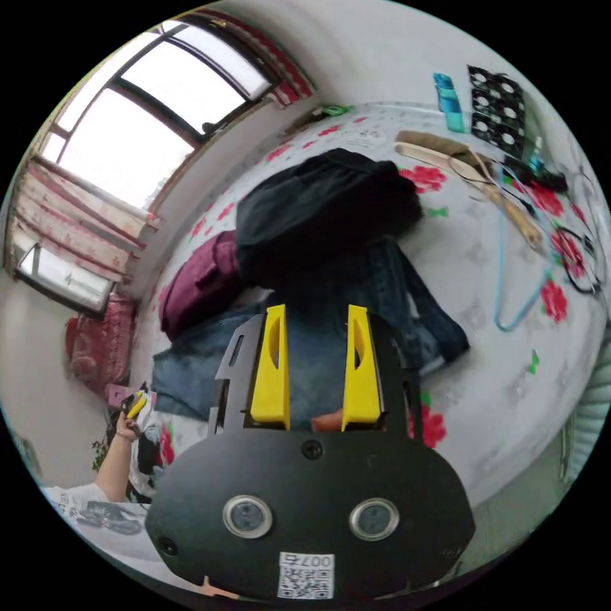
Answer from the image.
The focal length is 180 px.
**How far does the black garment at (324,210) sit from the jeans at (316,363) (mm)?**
271 mm.

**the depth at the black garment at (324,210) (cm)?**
28.3 cm.

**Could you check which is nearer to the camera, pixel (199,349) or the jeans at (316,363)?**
The jeans at (316,363).

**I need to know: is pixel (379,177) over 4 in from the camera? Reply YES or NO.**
YES.

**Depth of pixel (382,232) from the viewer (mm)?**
323 mm.

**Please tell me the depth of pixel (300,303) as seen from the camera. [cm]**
38.6 cm.

